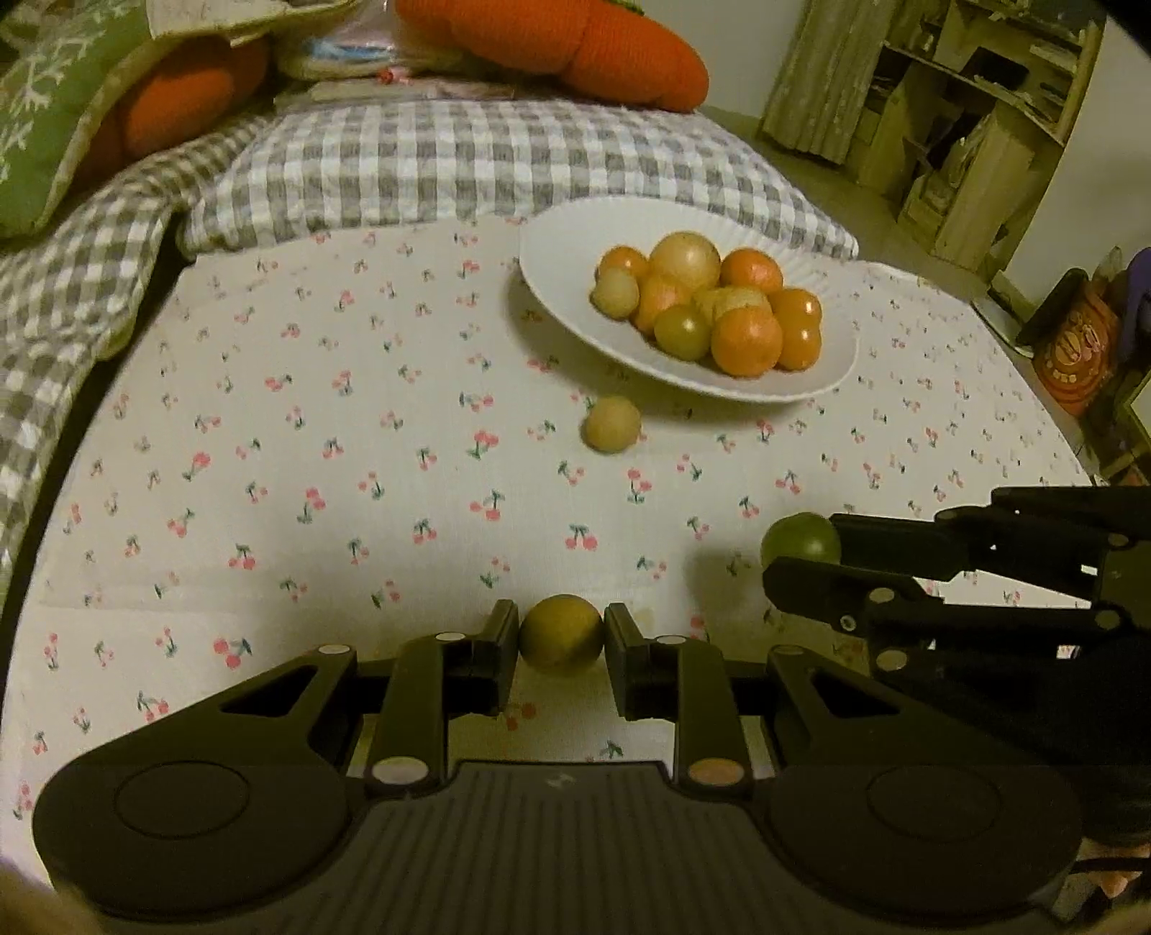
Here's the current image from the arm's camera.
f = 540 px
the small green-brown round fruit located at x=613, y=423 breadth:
2.6cm
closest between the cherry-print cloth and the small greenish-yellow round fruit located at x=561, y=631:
The small greenish-yellow round fruit
